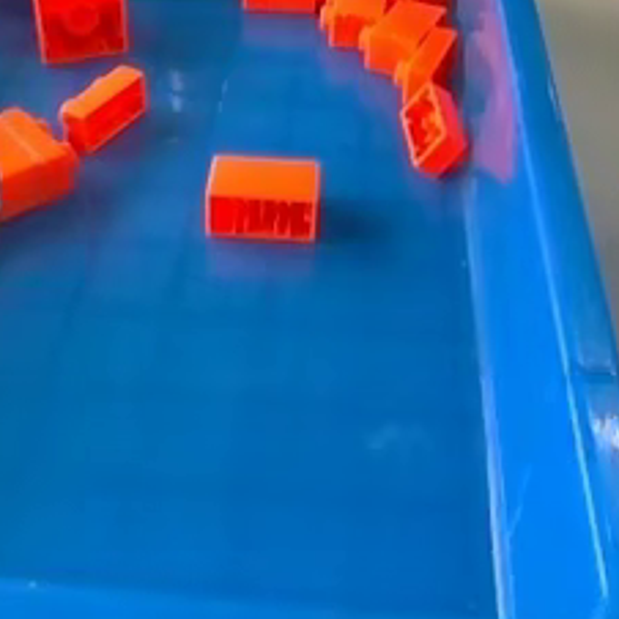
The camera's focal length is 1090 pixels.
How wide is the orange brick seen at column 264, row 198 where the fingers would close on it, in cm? Something like 3.0 cm.
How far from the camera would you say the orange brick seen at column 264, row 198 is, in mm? The depth is 294 mm.
